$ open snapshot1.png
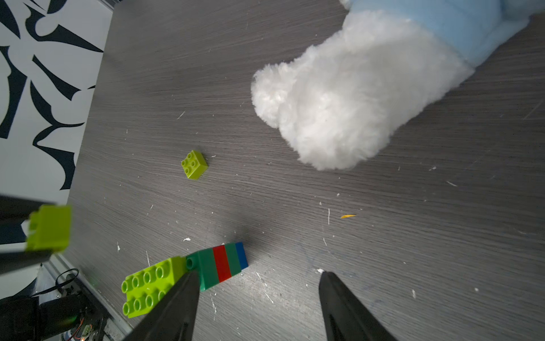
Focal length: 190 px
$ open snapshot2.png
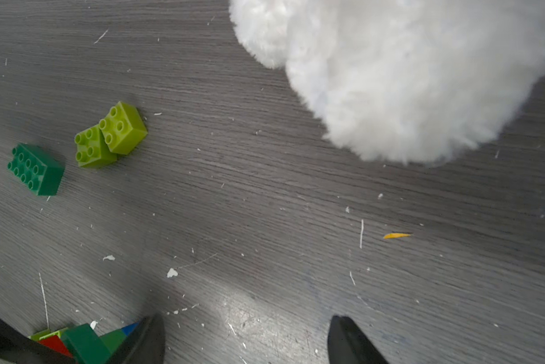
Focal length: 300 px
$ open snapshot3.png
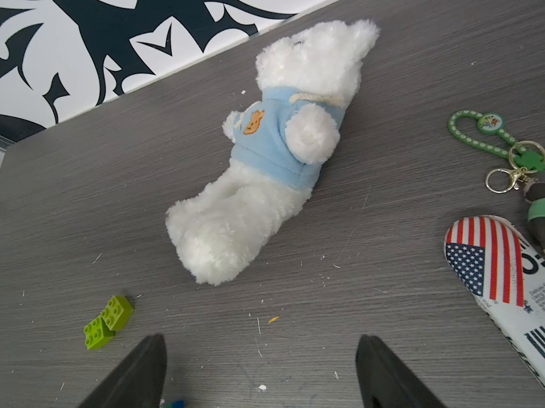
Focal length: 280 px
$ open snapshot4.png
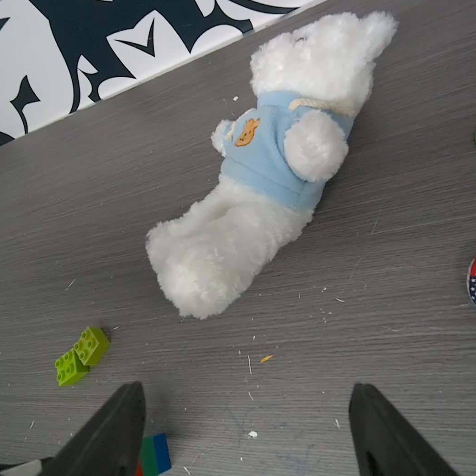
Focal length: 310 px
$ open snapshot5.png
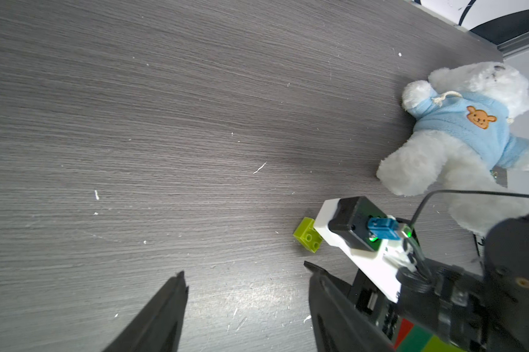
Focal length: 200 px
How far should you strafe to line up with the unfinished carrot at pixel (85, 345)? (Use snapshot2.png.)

Left 114 millimetres.

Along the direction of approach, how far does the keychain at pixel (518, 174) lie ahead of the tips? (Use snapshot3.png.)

~183 millimetres.

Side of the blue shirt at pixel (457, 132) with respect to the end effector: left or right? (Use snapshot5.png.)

Right.

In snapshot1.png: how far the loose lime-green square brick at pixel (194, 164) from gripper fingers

~252 millimetres.

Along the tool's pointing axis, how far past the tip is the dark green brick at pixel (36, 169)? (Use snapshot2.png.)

~215 millimetres.

